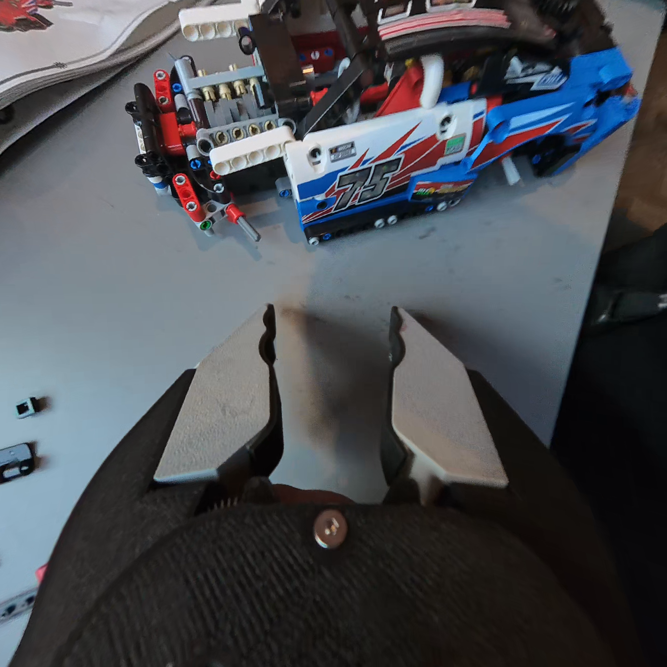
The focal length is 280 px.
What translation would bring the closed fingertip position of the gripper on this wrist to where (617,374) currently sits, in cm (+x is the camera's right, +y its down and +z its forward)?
(15.8, 3.8, 0.3)

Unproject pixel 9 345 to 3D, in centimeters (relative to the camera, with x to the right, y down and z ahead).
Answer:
(-16.7, 0.6, 14.5)

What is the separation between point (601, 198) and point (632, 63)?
12.2 cm

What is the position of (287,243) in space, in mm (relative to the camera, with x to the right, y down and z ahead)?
(-27, -54, 166)

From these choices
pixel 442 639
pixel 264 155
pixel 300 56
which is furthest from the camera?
pixel 300 56

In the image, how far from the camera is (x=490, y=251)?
17.3cm

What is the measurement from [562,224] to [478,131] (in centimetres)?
9.1

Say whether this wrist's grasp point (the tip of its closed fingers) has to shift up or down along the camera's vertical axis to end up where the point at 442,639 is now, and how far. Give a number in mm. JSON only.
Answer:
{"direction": "down", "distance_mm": 57}

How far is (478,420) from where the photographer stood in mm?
74

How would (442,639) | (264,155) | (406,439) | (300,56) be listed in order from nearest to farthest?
(442,639)
(406,439)
(264,155)
(300,56)

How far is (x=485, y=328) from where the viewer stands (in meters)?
0.16

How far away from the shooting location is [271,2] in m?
0.13

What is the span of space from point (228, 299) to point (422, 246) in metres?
0.12

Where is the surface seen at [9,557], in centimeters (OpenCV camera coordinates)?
(-14.8, 10.3, 12.8)

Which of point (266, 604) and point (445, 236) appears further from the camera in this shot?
point (445, 236)

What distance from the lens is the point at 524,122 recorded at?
13.3 cm

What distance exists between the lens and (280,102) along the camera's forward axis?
0.397ft

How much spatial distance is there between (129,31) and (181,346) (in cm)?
19.4

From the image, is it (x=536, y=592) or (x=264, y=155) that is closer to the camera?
(x=536, y=592)

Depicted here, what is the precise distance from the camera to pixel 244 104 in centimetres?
14.6

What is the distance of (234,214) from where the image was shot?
0.15 m

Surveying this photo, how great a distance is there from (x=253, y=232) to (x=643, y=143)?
5.382 ft

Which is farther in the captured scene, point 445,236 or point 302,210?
point 445,236

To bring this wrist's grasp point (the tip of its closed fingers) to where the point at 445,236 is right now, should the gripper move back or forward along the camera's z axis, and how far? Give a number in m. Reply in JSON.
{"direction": "forward", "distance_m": 0.021}

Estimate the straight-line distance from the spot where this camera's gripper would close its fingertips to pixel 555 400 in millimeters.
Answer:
136

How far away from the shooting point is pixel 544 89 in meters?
0.13

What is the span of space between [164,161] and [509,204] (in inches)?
7.91
